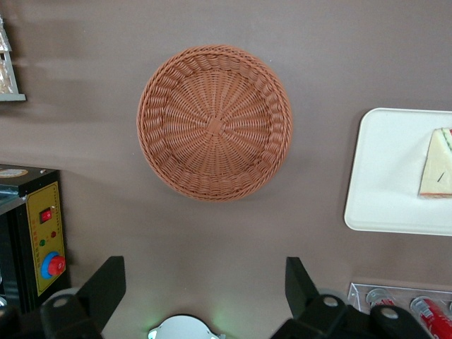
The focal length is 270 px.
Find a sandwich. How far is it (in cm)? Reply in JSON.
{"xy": [437, 164], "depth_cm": 55.6}
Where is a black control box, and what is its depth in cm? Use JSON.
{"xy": [34, 240], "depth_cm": 55.2}
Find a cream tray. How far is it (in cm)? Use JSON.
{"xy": [388, 176], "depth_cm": 57.5}
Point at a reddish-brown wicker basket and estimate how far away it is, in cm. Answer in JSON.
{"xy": [213, 132], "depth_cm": 56.0}
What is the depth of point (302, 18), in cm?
50.5
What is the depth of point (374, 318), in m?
0.094
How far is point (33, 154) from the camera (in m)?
0.607
